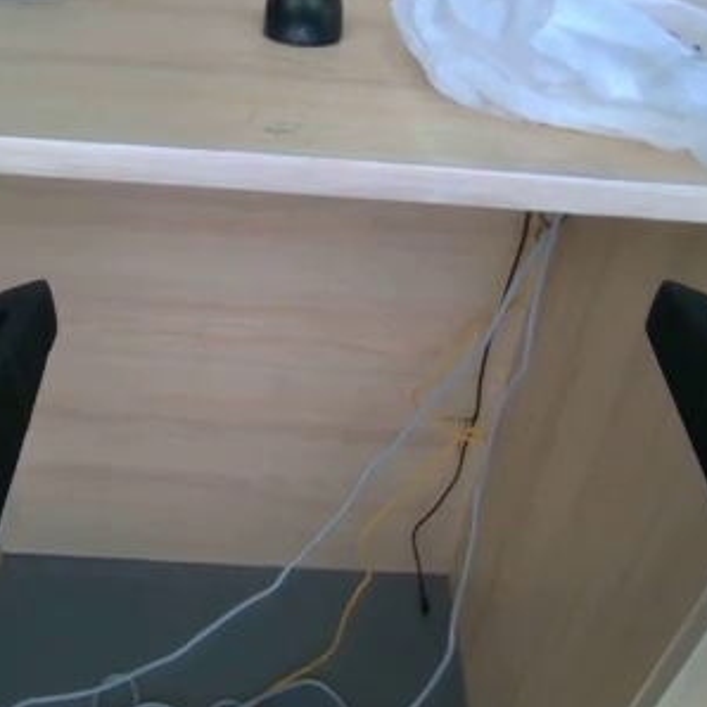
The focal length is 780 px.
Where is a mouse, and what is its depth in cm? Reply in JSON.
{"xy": [304, 5], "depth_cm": 49.0}
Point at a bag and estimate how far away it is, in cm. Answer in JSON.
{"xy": [620, 41], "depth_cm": 32.9}
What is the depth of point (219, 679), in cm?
114.0
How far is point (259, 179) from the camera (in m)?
0.368
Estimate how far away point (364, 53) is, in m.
0.487
